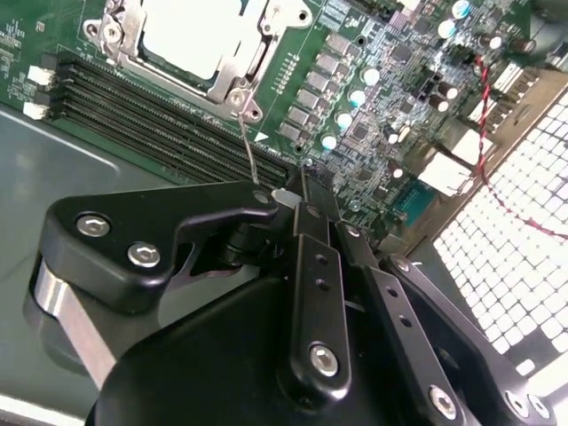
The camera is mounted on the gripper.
Input: Estimate the camera's range to the cpu cover at column 232, row 74. Reply in plain English.
Output: Along the camera's viewing axis, the cpu cover at column 232, row 74 is 7.2 in out.
Input: What distance separates the cpu cover at column 232, row 74 from the surface at column 298, row 312? Reply in plain English.
Output: The segment joining the cpu cover at column 232, row 74 and the surface at column 298, row 312 has a length of 5.7 in.
Input: camera to the surface at column 512, row 33 distance pls
Reply in plain English.
Output: The camera depth at the surface at column 512, row 33 is 6.9 in.
Input: Identify whichever of the surface at column 357, row 182 and the surface at column 298, row 312 lies farther from the camera. Reply in plain English.
Output: Of the surface at column 357, row 182 and the surface at column 298, row 312, the one farther from the camera is the surface at column 357, row 182.
Input: What is the distance between the camera and the thin locking lever at column 248, row 146? Reply in plain English.
Output: The thin locking lever at column 248, row 146 is at a depth of 8.1 in.
Input: The surface at column 319, row 81 closer than the surface at column 106, row 275?
Output: no
